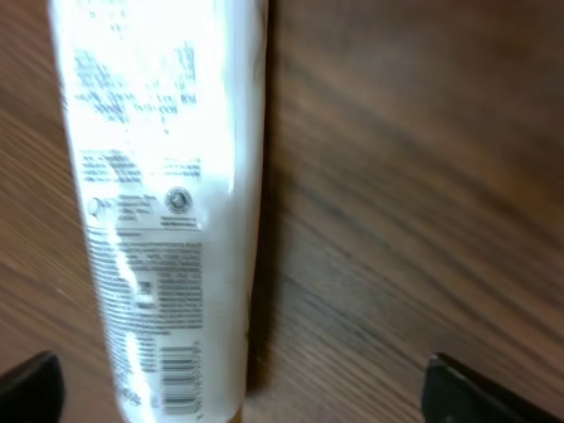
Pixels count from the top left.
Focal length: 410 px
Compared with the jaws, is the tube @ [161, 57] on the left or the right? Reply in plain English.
I'm going with left.

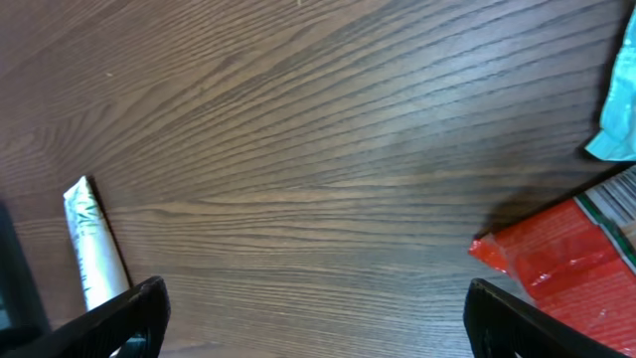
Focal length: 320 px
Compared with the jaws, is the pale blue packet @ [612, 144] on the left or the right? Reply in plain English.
I'm going with right.

